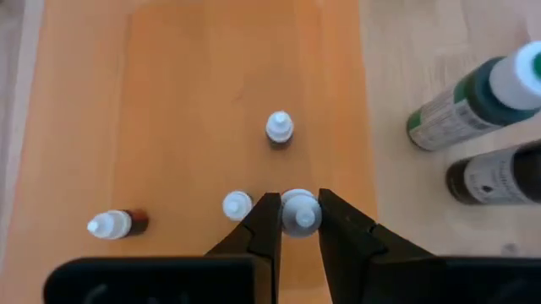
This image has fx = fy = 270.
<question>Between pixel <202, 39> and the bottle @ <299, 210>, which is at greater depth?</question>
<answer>pixel <202, 39></answer>
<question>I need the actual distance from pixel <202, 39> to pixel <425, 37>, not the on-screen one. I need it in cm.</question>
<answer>roughly 18.6 centimetres</answer>
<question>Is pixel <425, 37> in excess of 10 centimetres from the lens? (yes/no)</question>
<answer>yes</answer>
